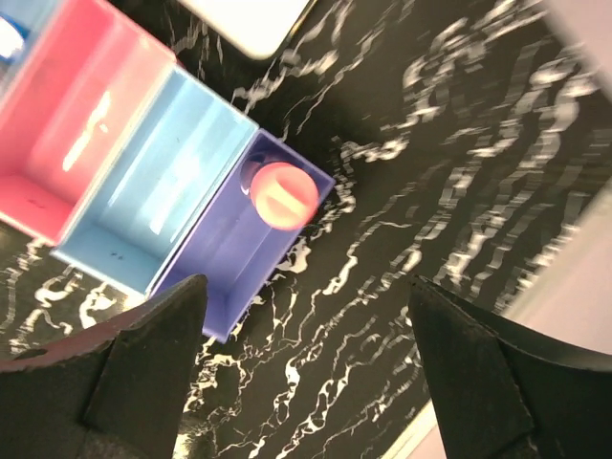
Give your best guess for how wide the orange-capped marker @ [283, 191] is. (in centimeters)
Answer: 4.5 cm
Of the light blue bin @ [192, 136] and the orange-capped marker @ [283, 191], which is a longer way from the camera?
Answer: Probably the light blue bin.
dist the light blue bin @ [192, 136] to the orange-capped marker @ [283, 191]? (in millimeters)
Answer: That's roughly 154 mm.
